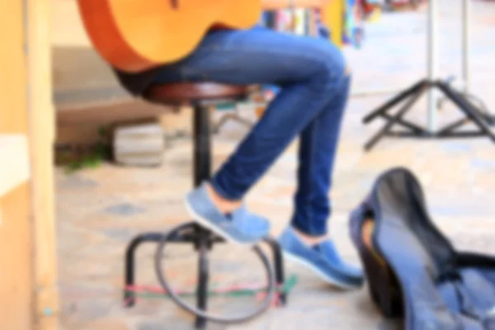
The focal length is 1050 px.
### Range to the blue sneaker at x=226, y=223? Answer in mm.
3055

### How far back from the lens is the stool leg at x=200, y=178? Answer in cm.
321.3

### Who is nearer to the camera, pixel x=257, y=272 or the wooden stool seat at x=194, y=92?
wooden stool seat at x=194, y=92

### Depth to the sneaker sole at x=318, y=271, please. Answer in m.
3.310

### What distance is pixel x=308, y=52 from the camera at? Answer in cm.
297.4

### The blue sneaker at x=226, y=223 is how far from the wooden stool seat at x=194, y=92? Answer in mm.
391

